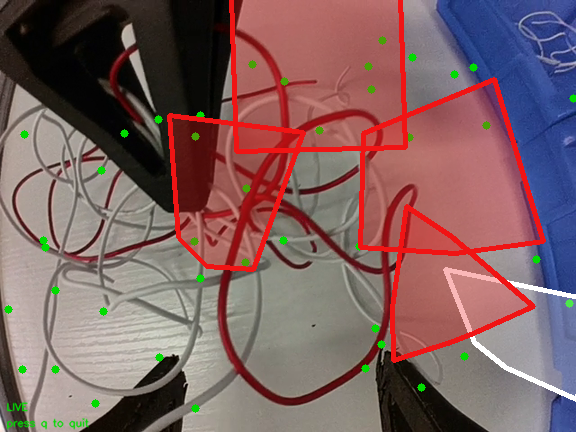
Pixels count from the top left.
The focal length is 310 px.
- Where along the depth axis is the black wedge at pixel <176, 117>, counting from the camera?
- 6.3 centimetres
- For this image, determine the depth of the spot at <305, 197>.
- 14.9 centimetres
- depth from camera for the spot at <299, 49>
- 17.1 centimetres
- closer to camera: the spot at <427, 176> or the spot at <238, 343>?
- the spot at <238, 343>
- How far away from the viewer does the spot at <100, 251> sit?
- 13.4 centimetres
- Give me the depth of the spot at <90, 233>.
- 14.2 centimetres
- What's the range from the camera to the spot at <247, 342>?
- 13.3 centimetres
